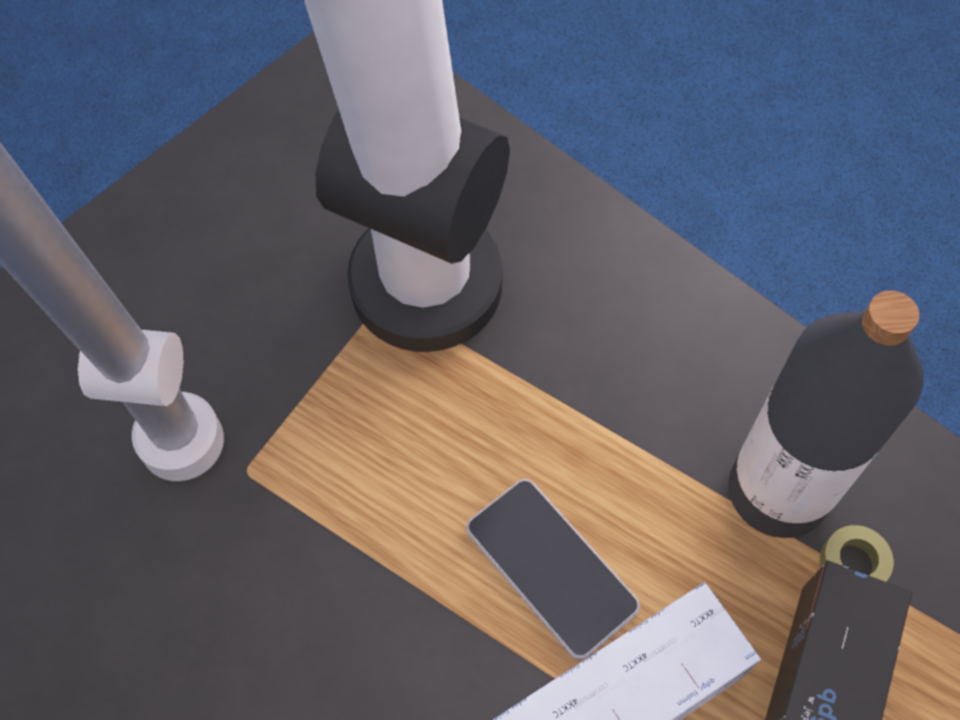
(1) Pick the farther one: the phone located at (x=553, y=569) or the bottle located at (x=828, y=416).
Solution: the phone
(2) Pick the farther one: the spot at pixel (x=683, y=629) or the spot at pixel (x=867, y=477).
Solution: the spot at pixel (x=867, y=477)
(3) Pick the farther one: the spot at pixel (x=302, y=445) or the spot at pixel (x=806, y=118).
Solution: the spot at pixel (x=806, y=118)
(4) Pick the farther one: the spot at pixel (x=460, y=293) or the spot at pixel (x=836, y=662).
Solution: the spot at pixel (x=460, y=293)
